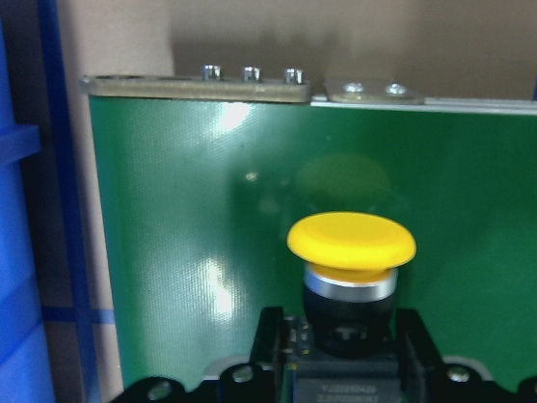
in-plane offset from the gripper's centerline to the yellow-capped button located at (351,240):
0.00 meters right, then 0.04 meters up
